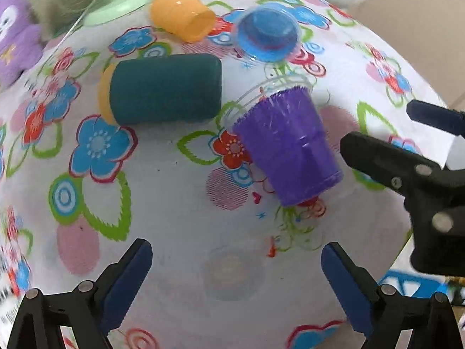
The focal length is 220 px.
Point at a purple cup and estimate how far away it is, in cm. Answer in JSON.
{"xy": [281, 131], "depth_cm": 13.5}
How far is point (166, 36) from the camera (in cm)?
25.1
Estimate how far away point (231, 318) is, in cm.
15.0
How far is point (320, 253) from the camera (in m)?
0.169
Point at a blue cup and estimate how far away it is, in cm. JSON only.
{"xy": [267, 33], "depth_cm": 21.9}
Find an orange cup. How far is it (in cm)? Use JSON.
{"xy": [176, 10], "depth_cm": 20.0}
